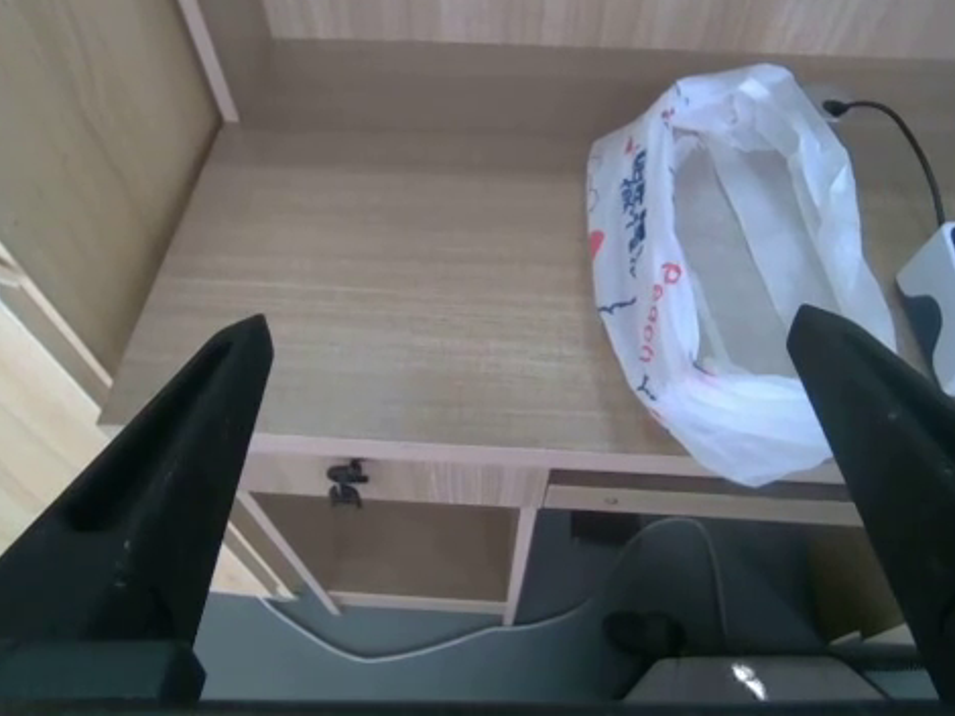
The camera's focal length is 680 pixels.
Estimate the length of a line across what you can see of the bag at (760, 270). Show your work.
Physical span ≈ 19.8 cm
Opposite edges: (599, 314), (860, 244)
Span in the image = sqrt((860 - 599)^2 + (314 - 244)^2) = 270 px
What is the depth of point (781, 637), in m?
1.05
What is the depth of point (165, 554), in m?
0.09
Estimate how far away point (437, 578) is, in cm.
100.2
